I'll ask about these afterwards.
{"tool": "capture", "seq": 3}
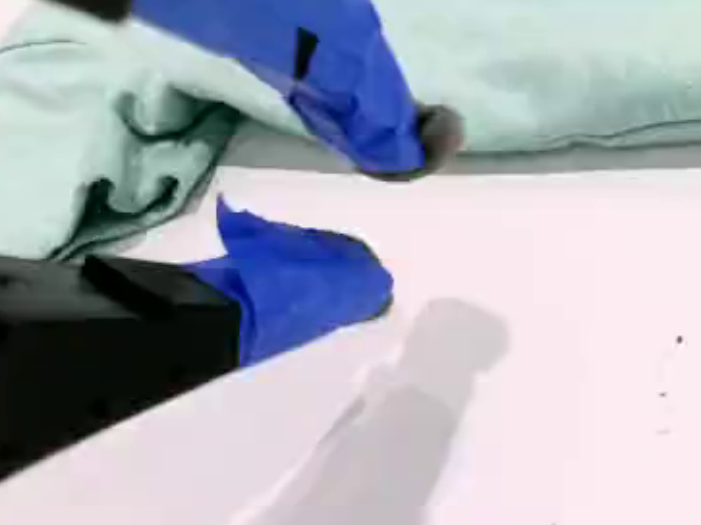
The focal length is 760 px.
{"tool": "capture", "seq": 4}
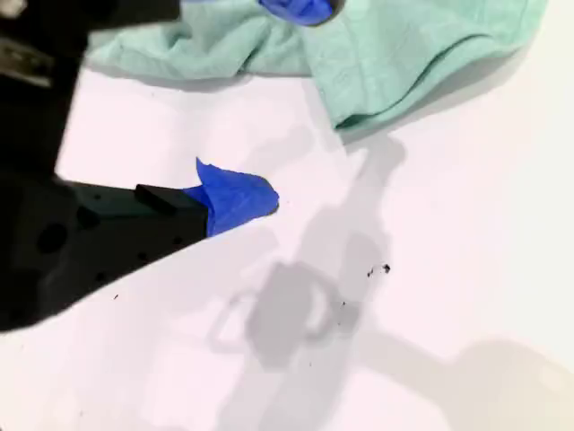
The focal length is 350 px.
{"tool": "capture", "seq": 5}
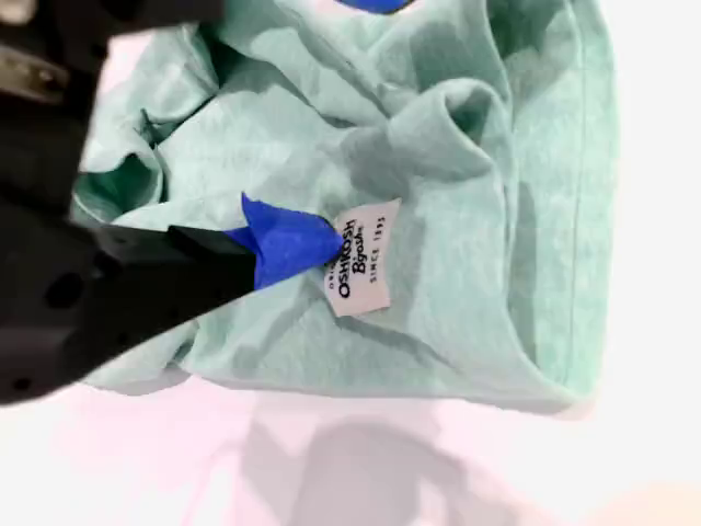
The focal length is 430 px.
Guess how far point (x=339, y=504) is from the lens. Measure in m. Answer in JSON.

{"result_m": 0.113}

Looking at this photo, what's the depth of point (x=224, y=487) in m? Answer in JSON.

{"result_m": 0.139}

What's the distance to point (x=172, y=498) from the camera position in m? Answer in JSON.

{"result_m": 0.150}

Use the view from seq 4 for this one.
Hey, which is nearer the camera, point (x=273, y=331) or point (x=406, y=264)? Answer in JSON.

{"result": "point (x=406, y=264)"}

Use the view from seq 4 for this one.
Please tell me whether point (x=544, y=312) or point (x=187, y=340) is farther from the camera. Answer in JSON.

{"result": "point (x=187, y=340)"}

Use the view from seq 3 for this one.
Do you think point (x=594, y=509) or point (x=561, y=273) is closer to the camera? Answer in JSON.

{"result": "point (x=594, y=509)"}

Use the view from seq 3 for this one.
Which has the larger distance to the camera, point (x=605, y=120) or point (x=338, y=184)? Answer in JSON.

{"result": "point (x=338, y=184)"}

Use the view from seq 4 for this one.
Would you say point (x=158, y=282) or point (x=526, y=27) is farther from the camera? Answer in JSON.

{"result": "point (x=158, y=282)"}

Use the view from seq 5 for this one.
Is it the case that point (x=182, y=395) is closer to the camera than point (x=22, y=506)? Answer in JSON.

{"result": true}

